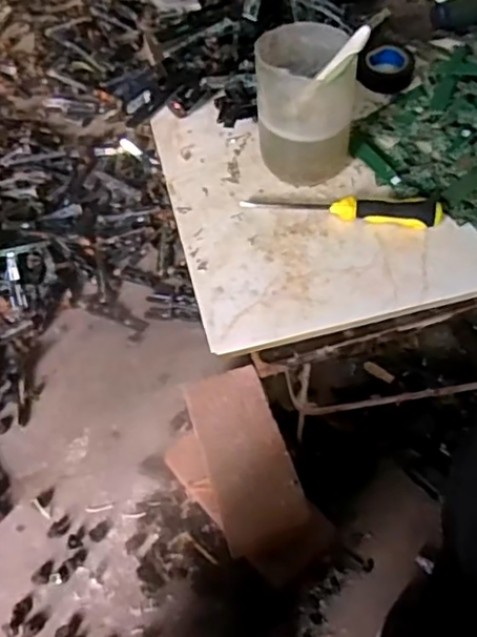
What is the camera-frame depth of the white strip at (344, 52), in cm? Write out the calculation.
Opposite edges: (370, 27), (321, 81)
Real span across the view ≈ 4.8 cm
Span in pixels = √((370 − 321)² + (81 − 27)²) = 73 px
Focal length ≈ 650 px
Depth = focal length × real span / span in pixels = 650 × 4.8 / 73 = 42.7 cm
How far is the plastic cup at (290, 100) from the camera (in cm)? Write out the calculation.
Opposite edges: (303, 21), (311, 185)
Real span across the view ≈ 13.2 cm
Span in pixels = √((311 − 303)² + (185 − 21)²) = 164 px
Depth = focal length × real span / span in pixels = 650 × 13.2 / 164 = 52.3 cm
